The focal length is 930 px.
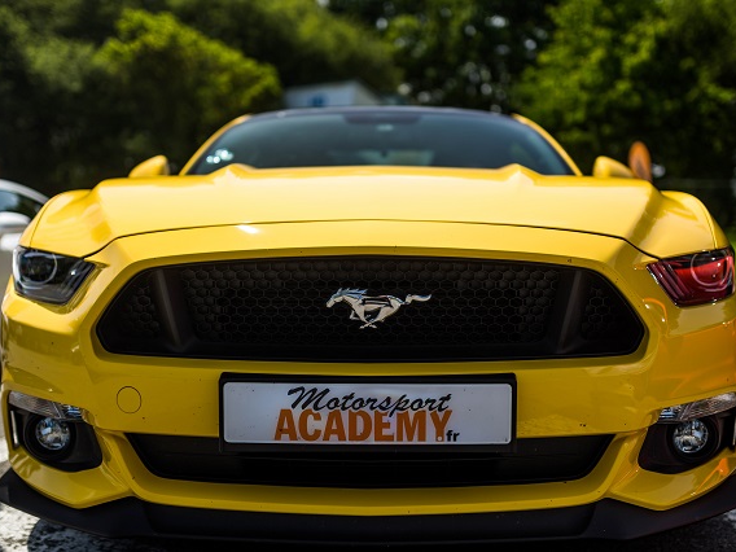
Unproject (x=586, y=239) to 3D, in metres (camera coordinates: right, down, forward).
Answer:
(0.48, -0.08, 2.02)

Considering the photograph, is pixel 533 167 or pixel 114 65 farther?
pixel 114 65

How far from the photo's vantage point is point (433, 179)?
2.55m

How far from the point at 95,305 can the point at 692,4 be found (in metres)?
33.5

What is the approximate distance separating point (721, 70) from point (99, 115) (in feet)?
82.8

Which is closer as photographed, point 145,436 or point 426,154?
point 145,436

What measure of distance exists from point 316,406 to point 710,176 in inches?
1290

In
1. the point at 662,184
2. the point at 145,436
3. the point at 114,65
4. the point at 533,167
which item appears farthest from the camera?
the point at 114,65

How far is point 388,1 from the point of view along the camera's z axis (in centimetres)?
5093

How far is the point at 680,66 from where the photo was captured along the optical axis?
3168 cm

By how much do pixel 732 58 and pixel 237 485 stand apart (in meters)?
33.5

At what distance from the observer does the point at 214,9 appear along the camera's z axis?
53220mm

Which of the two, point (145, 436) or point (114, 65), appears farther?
point (114, 65)

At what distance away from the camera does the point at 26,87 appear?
1431 inches

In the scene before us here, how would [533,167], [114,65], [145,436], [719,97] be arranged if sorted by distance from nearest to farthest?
1. [145,436]
2. [533,167]
3. [719,97]
4. [114,65]

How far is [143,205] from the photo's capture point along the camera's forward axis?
7.36 feet

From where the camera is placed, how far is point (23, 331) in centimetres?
210

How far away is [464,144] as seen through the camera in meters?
3.61

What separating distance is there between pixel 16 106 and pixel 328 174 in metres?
36.5

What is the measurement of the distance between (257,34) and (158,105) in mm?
16742

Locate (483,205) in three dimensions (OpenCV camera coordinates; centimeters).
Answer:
(27, -17, 218)

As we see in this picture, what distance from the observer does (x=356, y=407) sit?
189 centimetres

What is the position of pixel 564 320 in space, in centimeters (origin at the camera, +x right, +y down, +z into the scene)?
(42, 10, 197)
